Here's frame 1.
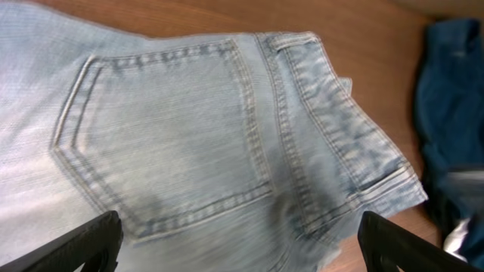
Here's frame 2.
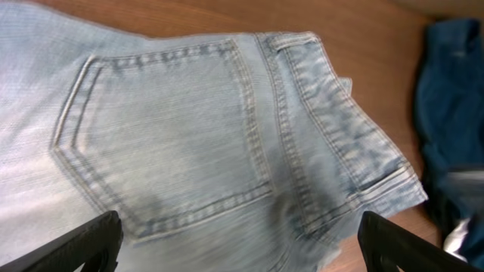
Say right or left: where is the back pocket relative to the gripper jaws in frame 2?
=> left
